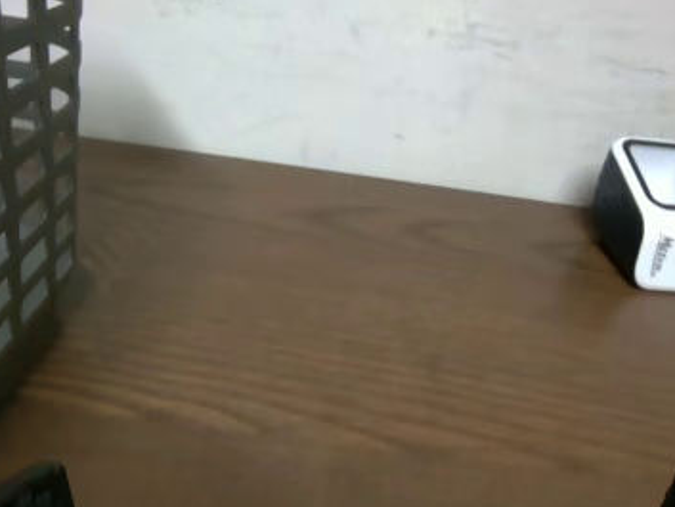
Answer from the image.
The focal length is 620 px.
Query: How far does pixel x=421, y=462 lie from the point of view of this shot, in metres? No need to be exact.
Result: 0.31 metres
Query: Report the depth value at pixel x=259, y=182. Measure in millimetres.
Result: 567 millimetres
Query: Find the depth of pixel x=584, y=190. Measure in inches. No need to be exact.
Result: 24 inches
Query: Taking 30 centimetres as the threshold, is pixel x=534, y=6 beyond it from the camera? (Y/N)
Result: Y
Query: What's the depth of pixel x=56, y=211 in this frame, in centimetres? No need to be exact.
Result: 30 centimetres
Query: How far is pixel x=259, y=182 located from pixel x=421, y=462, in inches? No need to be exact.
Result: 13 inches
